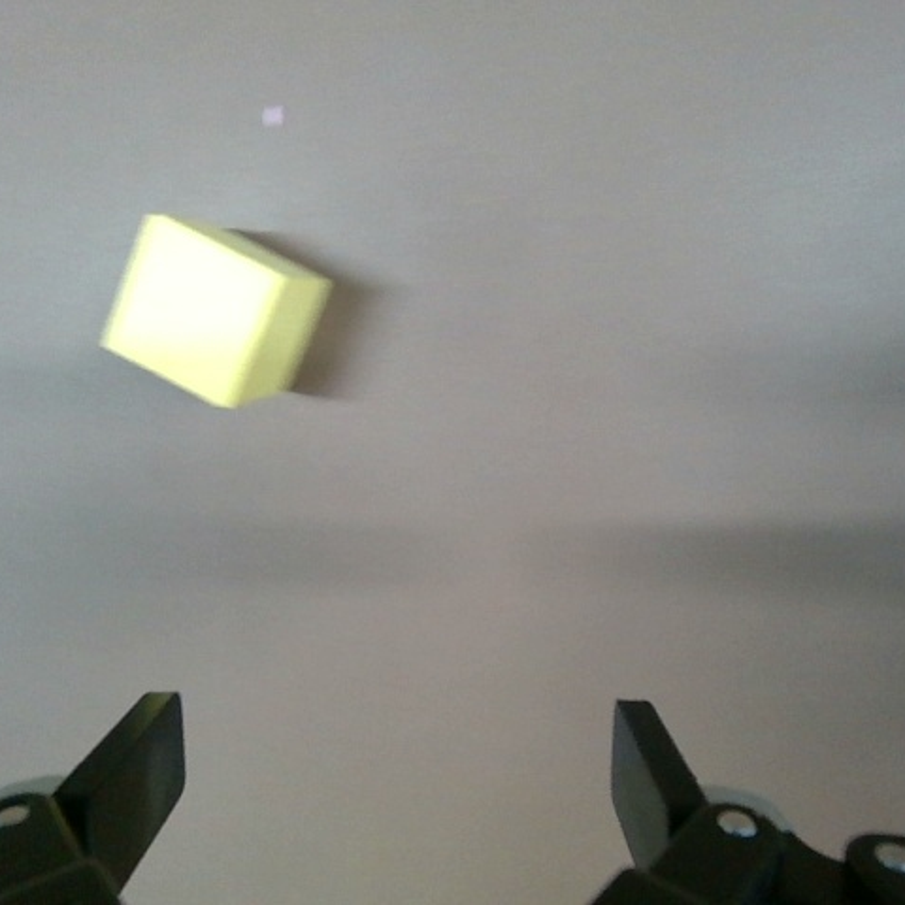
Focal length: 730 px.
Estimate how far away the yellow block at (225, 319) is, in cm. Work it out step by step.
Actual size ~ 8.6 cm
Endpoints: (122, 277), (304, 351)
Apparent size = sqrt((304 - 122)**2 + (351 - 277)**2) = 196 px
Depth = focal length * actual size / apparent size = 730 * 8.6 / 196 = 32.0 cm
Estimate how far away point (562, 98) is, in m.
0.31
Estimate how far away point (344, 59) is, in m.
0.33
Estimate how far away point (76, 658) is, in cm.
41.4
